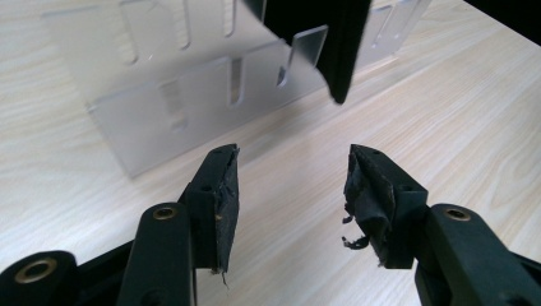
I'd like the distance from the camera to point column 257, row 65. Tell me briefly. 6.5in or so.
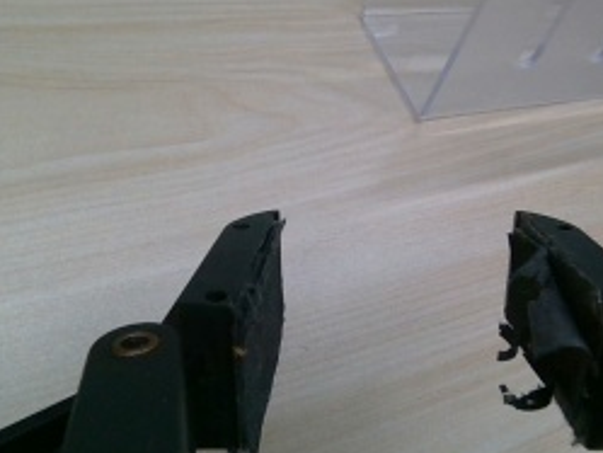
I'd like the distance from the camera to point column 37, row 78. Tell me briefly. 7.4in or so.
